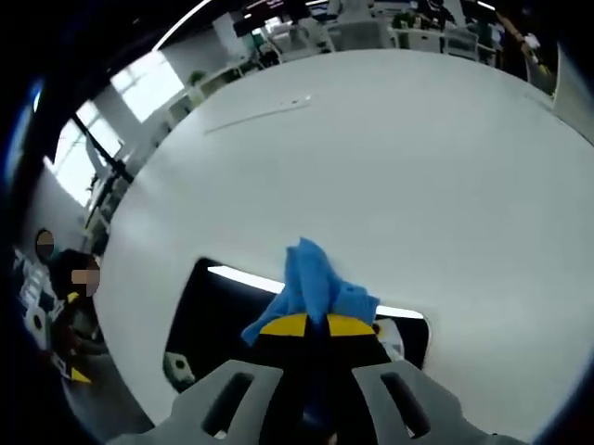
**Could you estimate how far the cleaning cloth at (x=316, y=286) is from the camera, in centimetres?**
11.6 centimetres or so.

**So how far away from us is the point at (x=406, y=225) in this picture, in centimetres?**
I'd estimate 14.8 centimetres.

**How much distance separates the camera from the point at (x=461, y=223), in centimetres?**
Roughly 13.0 centimetres from the viewpoint.

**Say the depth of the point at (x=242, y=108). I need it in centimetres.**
I'd say 42.7 centimetres.

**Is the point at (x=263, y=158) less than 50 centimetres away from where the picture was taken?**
yes

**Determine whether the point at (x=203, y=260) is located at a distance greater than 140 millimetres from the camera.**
yes

